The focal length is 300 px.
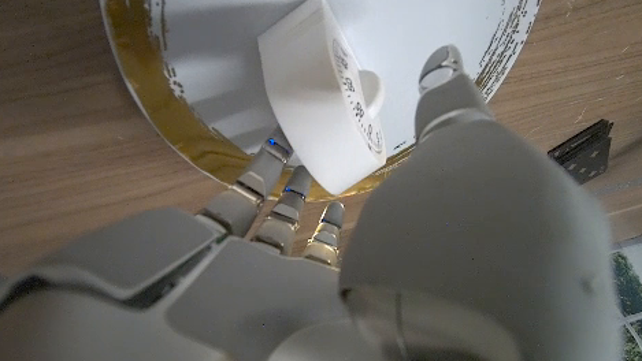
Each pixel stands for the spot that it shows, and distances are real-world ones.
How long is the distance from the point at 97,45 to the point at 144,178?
0.094 m

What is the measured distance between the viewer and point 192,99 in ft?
0.655

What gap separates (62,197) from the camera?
0.767ft

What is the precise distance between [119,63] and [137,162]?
76mm

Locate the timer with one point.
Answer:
(321,85)

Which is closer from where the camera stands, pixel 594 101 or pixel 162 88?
pixel 162 88

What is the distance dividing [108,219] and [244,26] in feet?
0.617

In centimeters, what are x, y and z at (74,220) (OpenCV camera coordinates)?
(-19.5, 3.0, 25.1)

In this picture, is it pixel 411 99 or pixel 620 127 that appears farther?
pixel 620 127

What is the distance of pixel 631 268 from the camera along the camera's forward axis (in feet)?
2.261

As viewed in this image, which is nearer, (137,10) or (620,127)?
(137,10)

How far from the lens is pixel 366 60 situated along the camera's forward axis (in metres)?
0.205

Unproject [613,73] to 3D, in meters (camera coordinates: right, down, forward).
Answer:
(0.282, -0.095, 0.281)

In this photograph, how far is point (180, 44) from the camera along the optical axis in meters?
0.177

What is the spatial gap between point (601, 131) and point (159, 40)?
444 mm

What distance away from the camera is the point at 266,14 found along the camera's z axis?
176 mm

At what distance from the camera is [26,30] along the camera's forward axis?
0.161m

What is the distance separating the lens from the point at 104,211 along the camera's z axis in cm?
25.1
